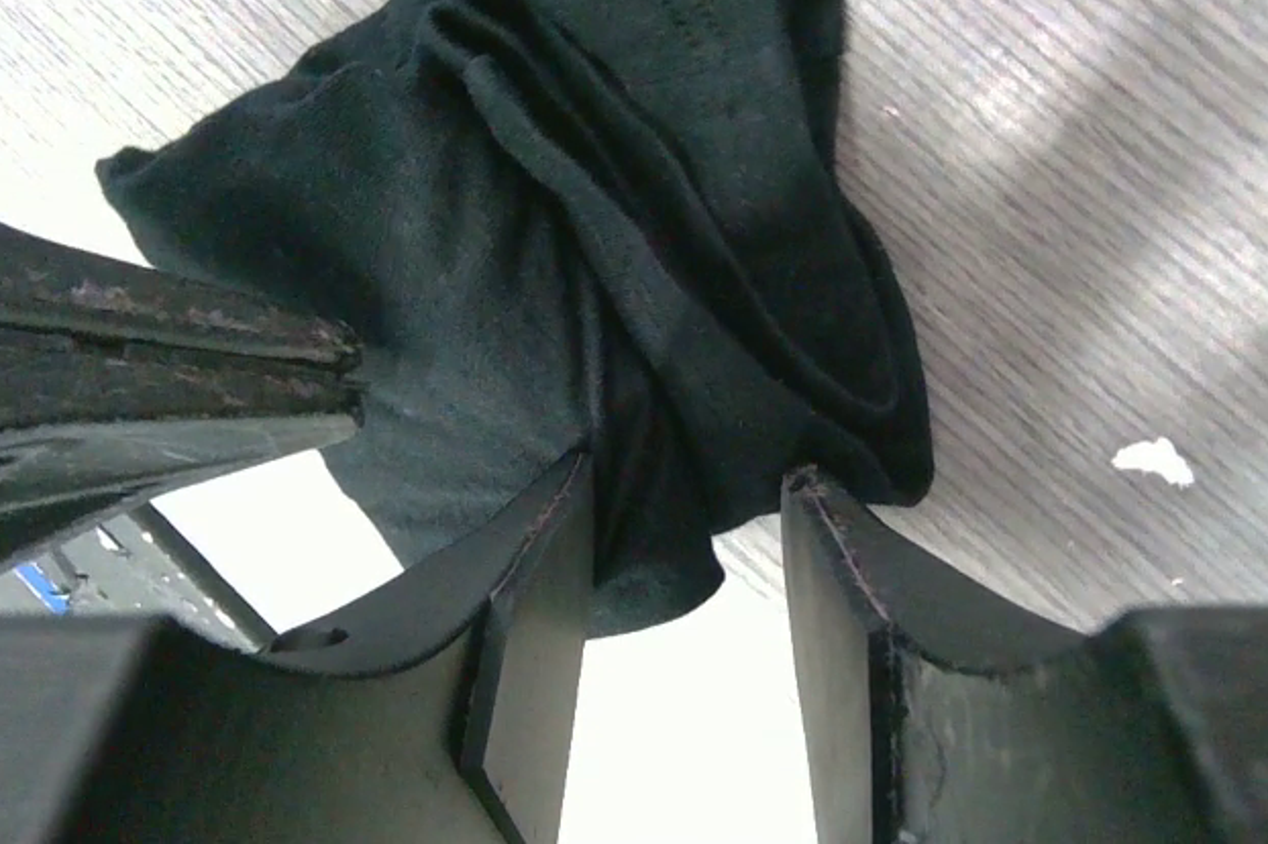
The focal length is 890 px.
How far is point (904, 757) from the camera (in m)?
0.06
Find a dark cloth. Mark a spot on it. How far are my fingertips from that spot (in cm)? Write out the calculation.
Where the fingertips would meet: at (684, 473), depth ≈ 14.9 cm
Dark cloth: at (518, 182), depth ≈ 12.8 cm
Forward = object depth − fingertip depth = 12.8 − 14.9 = -2.1 cm
Right of the fingertips ≈ -2.4 cm
Down from the fingertips ≈ -4.5 cm
Total distance = √(forward² + right² + down²) = √((-2.1)² + (-2.4)² + (-4.5)²) = 5.5 cm
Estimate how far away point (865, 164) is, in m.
0.13
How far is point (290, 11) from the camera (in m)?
0.17
